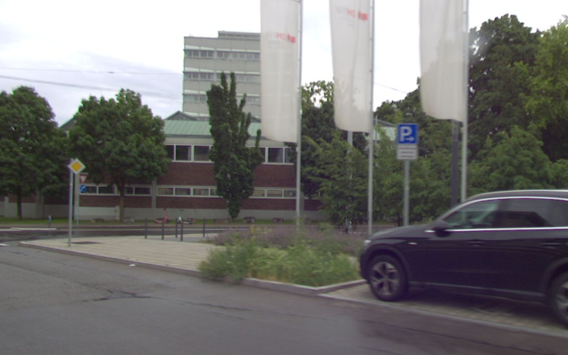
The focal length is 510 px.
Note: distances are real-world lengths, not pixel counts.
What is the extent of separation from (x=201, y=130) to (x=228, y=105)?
23.8 feet

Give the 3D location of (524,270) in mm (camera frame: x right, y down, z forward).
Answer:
(2994, 1126, 5965)

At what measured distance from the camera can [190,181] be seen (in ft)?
166

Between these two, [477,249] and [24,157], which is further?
[24,157]

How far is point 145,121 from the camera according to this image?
4471 centimetres

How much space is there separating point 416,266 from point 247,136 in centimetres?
3979

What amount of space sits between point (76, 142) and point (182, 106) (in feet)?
131

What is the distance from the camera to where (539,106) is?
42241 millimetres

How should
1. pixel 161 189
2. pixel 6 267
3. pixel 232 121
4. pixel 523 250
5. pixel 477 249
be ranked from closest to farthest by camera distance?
pixel 523 250 → pixel 477 249 → pixel 6 267 → pixel 232 121 → pixel 161 189

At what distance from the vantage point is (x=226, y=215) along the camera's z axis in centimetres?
5032

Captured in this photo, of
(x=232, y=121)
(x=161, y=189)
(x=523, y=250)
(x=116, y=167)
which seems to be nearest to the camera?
(x=523, y=250)

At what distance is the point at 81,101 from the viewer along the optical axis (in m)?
46.3

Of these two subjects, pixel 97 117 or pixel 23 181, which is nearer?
pixel 97 117

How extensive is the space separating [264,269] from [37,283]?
4.10 meters

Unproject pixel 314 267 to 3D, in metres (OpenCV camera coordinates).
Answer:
(0.59, 1.69, 9.67)

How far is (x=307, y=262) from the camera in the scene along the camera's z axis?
990cm

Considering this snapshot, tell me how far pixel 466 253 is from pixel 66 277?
27.0ft

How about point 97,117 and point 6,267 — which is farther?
point 97,117

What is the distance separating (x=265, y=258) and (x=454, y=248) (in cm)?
446

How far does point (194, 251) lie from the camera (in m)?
15.3

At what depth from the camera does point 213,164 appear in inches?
1990

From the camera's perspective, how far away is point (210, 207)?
50383 mm

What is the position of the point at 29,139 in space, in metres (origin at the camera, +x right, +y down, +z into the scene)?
(-25.63, -3.70, 55.44)
